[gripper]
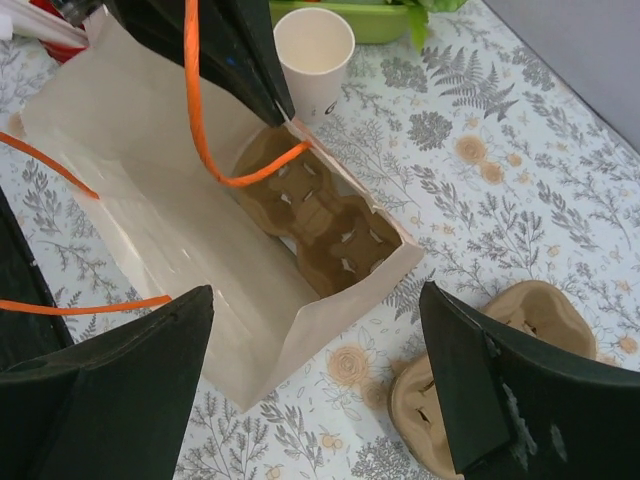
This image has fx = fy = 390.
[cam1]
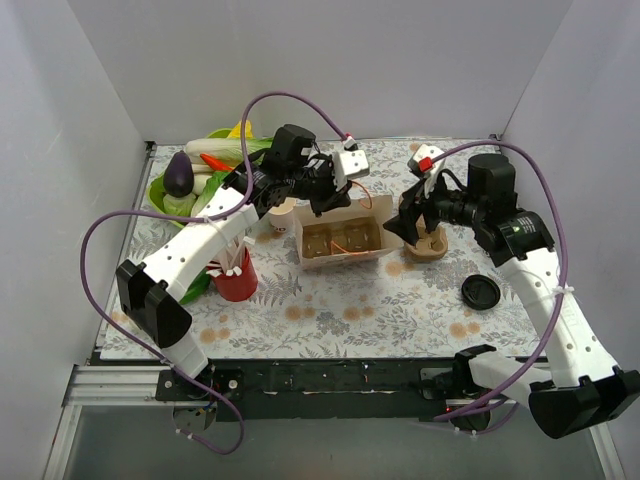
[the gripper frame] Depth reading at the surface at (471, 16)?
578 mm
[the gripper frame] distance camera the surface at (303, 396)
414 mm
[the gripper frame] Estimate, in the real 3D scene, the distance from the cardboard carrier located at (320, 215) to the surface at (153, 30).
275 mm
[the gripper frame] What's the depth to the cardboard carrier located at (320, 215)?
425 mm
